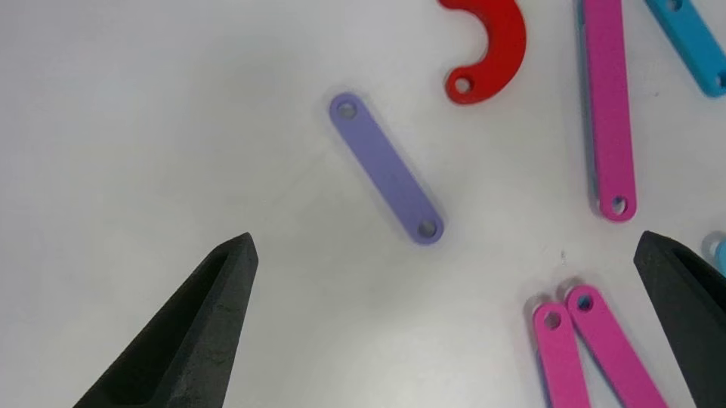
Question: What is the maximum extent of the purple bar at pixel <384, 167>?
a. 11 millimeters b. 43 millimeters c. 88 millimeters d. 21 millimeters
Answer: c

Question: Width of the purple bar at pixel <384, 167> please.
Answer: 19 millimeters.

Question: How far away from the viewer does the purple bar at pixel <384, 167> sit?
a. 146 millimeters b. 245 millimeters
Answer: b

